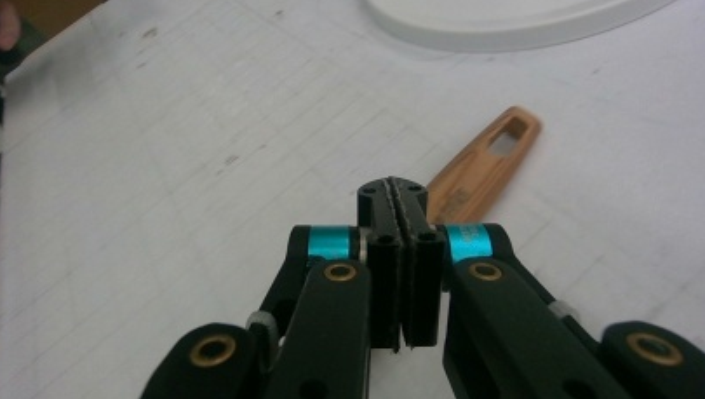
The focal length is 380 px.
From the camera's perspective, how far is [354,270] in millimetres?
65

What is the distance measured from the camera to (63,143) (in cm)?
29.9

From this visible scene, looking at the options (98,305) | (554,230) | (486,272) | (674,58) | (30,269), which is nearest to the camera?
(486,272)

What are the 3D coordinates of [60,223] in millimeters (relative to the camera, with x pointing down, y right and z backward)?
(16, -189, -241)

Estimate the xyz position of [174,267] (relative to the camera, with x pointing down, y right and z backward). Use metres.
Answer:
(0.034, -0.088, -0.188)

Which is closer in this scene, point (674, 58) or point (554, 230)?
point (554, 230)

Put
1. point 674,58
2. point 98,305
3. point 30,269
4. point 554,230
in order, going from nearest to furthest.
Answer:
point 554,230, point 674,58, point 98,305, point 30,269

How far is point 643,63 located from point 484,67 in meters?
0.065

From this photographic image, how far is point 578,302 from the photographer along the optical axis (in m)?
0.121

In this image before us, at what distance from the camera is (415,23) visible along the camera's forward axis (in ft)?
0.677

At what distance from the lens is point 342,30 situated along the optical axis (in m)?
0.249

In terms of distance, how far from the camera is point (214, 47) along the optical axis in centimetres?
29.9

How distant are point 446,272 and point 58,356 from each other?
20.4 cm

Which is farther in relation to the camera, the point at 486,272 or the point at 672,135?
the point at 672,135

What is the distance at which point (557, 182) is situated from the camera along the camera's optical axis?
0.144 m

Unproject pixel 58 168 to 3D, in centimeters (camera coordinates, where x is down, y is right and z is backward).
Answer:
(-2.4, -22.2, -28.1)

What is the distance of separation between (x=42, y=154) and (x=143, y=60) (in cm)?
11.3

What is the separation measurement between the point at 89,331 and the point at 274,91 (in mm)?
164

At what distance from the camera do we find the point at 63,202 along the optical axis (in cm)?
25.3

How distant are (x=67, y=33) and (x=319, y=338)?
572mm

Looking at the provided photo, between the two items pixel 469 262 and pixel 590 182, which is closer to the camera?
pixel 469 262

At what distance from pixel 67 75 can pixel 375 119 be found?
1.188 feet

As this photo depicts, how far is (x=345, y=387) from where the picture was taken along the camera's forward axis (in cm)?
4.4
